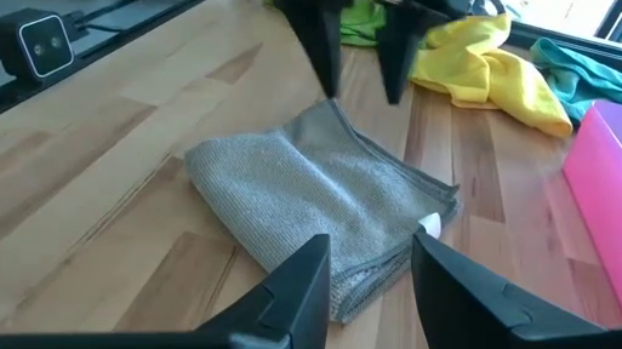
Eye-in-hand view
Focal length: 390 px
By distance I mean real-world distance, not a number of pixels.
Between pixel (49, 170) and pixel (587, 24), the distance is 312.4 centimetres.
Between pixel (372, 90) and pixel (577, 206), the distance is 23.9 centimetres.
Between pixel (370, 102) and pixel (173, 165), the distance is 22.0 centimetres.
The scene depth at pixel (372, 90) is 45.1 centimetres.
